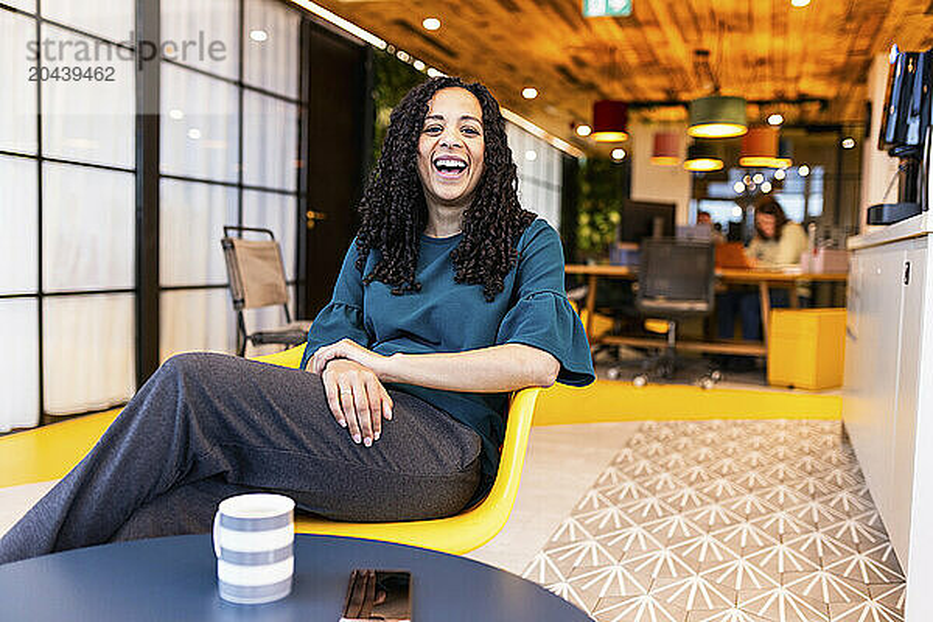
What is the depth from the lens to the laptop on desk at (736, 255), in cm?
687.5
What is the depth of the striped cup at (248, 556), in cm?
83.7
